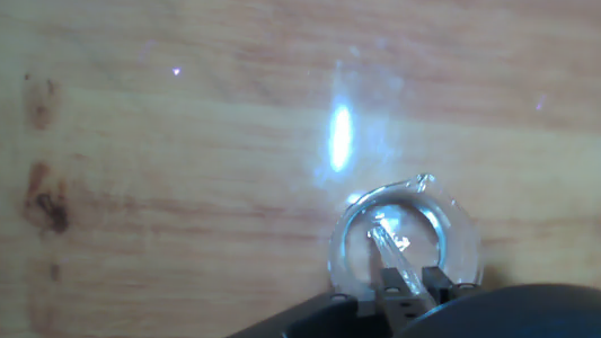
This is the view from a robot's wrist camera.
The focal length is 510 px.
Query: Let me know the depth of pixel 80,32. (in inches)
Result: Around 16.8 inches.
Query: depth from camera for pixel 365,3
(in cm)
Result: Around 41.1 centimeters.
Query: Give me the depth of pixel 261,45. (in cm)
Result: Around 41.4 centimeters.
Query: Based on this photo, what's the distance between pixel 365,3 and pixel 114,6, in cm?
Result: Around 20.6 centimeters.
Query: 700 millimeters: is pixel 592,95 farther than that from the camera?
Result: No.
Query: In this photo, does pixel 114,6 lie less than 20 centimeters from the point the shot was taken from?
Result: No.
